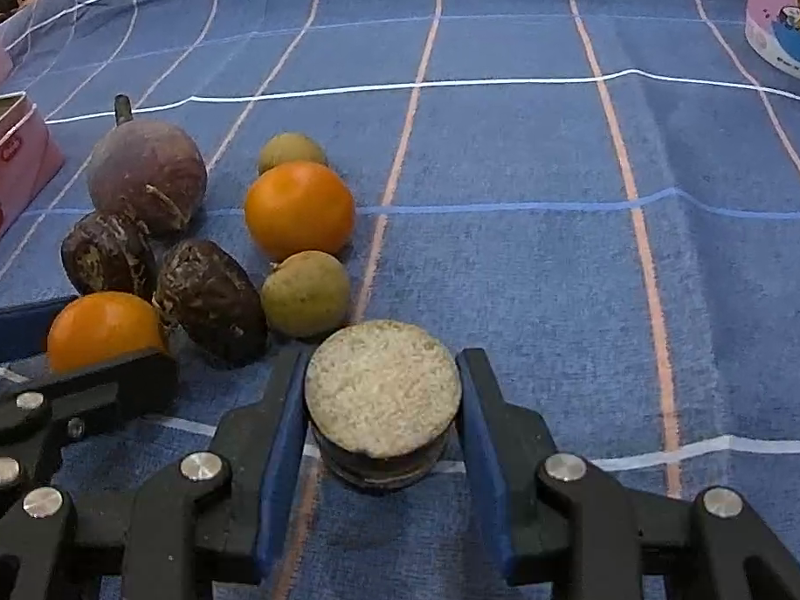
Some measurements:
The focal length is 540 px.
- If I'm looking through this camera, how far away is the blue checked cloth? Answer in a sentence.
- It's about 14.5 centimeters away.
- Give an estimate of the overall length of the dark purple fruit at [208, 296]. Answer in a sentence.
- I'd put the dark purple fruit at [208, 296] at 3.8 centimeters.
